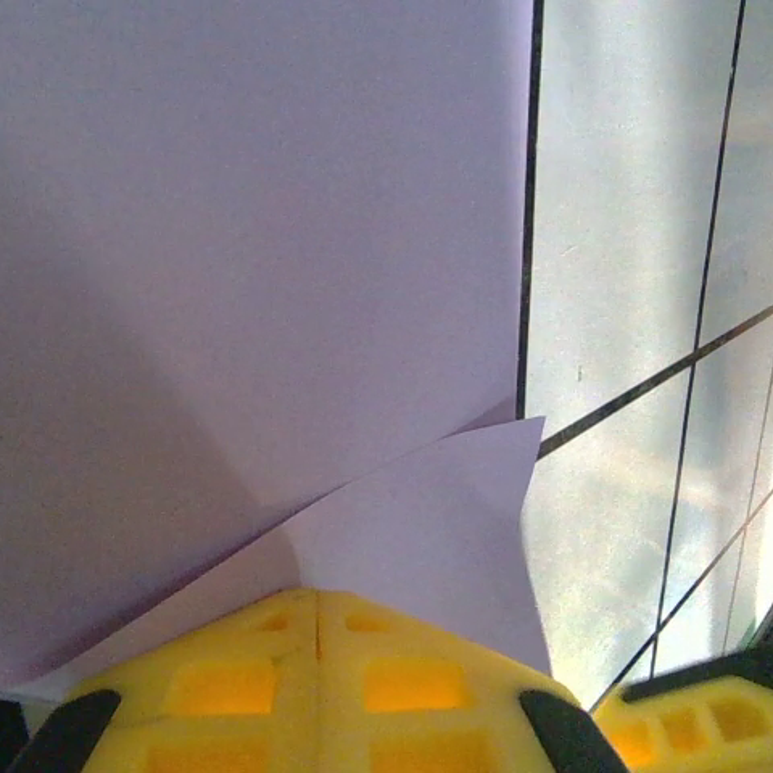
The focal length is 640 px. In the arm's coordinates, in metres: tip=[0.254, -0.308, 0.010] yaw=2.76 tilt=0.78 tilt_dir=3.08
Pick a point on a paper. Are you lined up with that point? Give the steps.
Paper: at (419, 538)
Where the gripper would land if it went straight down: (301, 617)
Error right in the picture ~ 0.025 m
Error up in the picture ~ 0.005 m
Picture right, in the arm's axes = (cos(yaw), sin(yaw)) = (cos(2.76), sin(2.76)) = (-0.928, 0.372)
Picture up, in the arm's axes = (-sin(yaw), cos(yaw)) = (-0.372, -0.928)
Move = error right * picture right + error up * picture up = 0.025 * (-0.928, 0.372) + 0.005 * (-0.372, -0.928) = (-0.025, 0.005) m
Target = tip + move = (0.254, -0.308) + (-0.025, 0.005) = (0.229, -0.303) m
Distance to move = sqrt((-0.025)**2 + 0.005**2) = 0.025 m
Lined up (within 0.02 m)? 0.025 >= 0.02, so no
